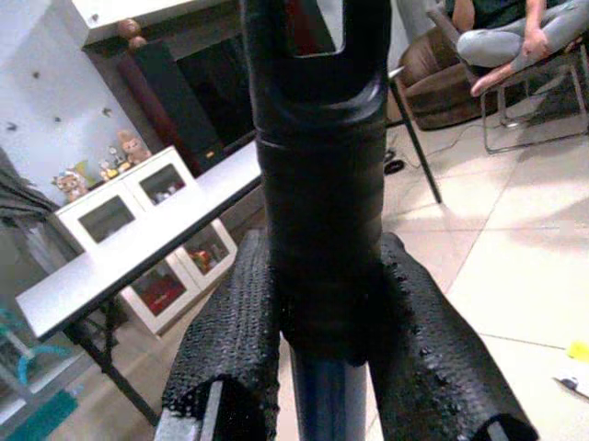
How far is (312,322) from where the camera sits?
7.8cm

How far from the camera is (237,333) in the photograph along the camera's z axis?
61mm

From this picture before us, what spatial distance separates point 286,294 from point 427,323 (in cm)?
2.8

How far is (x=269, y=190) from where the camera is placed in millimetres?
68

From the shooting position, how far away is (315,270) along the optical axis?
7.1 cm

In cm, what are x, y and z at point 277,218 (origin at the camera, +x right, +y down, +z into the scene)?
(-0.3, 0.0, 6.9)

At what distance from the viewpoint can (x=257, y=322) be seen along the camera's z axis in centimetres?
6.3

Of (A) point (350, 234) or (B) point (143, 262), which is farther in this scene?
(B) point (143, 262)

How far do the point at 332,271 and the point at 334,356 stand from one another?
0.024 meters

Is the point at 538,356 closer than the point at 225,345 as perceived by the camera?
No

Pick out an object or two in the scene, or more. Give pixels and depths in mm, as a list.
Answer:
- dustpan handle [317, 185]: 63 mm

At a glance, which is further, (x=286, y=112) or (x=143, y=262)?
(x=143, y=262)

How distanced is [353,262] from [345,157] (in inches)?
0.81

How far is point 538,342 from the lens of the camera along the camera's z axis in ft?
3.163

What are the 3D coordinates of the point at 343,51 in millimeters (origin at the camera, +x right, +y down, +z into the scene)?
(8, -27, 61)

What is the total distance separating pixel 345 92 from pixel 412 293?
0.127 ft

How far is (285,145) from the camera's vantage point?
2.43 inches

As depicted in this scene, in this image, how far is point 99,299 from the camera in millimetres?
852
